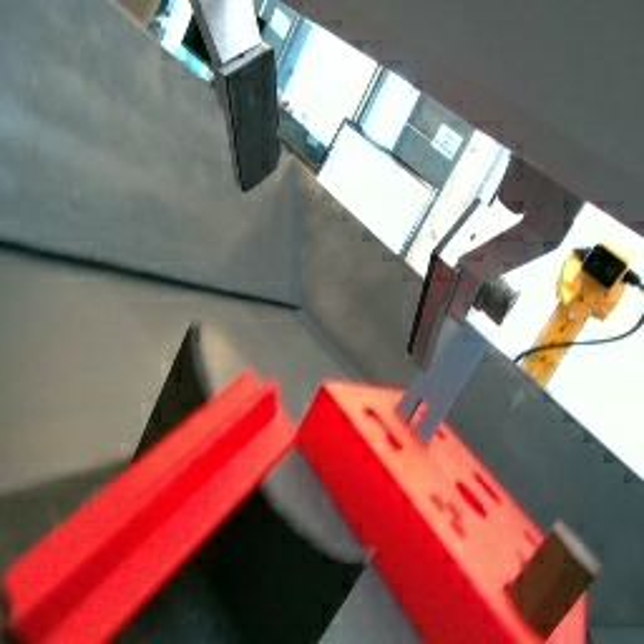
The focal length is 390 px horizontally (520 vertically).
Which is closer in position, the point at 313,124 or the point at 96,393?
the point at 96,393

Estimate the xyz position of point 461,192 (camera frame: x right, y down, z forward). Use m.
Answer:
(1.027, -0.680, 2.734)

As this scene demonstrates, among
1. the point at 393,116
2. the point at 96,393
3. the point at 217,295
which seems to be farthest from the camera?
the point at 393,116

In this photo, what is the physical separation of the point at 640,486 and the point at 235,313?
50.5 cm

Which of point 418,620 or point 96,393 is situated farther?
point 418,620

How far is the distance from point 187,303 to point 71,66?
184 millimetres

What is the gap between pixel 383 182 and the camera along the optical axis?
2.35 m

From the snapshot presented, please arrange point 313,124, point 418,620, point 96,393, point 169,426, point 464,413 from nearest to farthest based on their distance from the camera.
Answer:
1. point 169,426
2. point 96,393
3. point 418,620
4. point 464,413
5. point 313,124

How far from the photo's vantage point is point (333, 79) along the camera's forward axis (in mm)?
4394

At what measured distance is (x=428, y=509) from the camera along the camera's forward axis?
28.9 cm

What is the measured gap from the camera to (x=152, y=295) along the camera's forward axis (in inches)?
14.56

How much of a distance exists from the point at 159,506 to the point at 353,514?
20.3 cm

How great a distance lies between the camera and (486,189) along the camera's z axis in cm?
267.5

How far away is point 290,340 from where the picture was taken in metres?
0.52

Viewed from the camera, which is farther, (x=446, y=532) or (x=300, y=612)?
(x=446, y=532)

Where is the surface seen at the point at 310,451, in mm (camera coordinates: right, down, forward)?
(-3, 84, 339)

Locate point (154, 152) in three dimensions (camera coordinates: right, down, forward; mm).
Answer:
(-167, -133, 408)

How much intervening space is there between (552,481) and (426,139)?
3.81 metres

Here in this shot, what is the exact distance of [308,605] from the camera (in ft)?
0.54

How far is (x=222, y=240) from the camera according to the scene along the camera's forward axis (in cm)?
49.0

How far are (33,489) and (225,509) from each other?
0.09 m

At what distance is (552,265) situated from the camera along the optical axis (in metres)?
2.25

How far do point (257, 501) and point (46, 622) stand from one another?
0.269 feet
